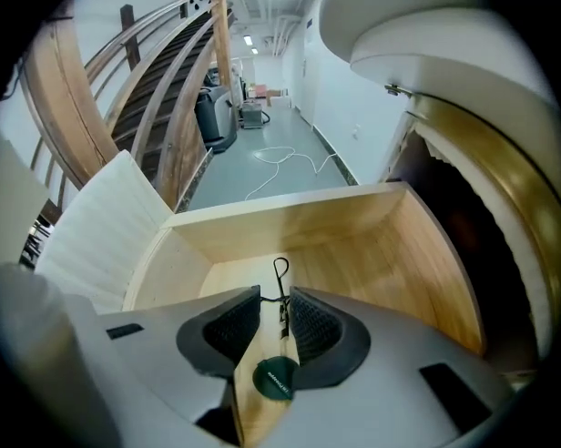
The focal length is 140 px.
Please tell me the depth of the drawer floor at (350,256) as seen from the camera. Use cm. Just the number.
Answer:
20.4
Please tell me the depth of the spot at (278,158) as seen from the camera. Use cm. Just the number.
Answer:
140.0
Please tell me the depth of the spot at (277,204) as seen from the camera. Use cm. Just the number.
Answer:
12.7
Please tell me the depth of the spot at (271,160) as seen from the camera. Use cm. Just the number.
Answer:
137.4
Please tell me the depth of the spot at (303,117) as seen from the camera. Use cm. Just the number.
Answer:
232.6
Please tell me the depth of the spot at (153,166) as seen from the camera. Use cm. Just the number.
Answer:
69.8
